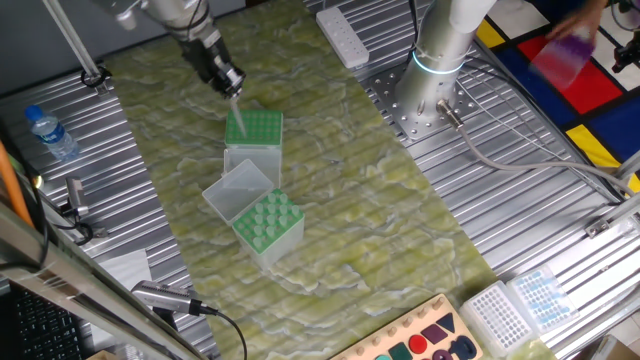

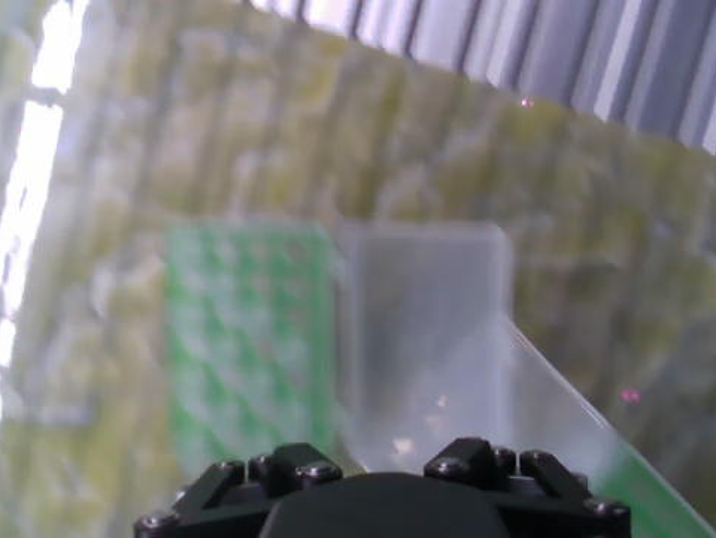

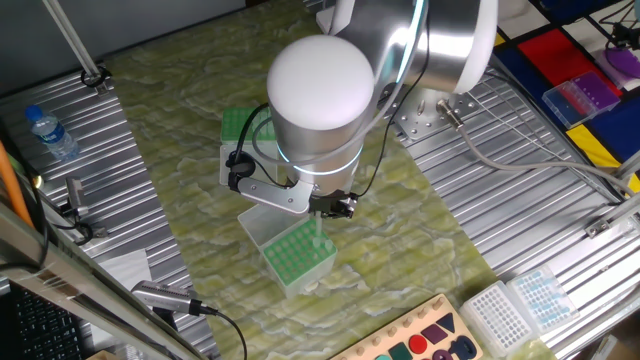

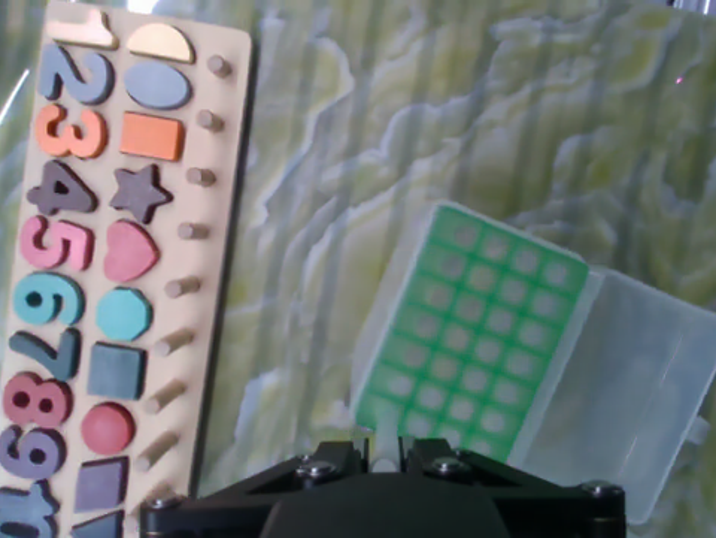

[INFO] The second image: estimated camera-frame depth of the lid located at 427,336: 17.5 inches.
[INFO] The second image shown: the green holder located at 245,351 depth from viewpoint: 18.9 inches.
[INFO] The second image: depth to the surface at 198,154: 18.6 inches.
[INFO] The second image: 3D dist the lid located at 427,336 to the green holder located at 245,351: 5.2 inches.
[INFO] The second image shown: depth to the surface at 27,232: 19.2 inches.
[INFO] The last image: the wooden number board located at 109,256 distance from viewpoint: 19.0 inches.
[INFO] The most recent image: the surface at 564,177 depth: 18.3 inches.
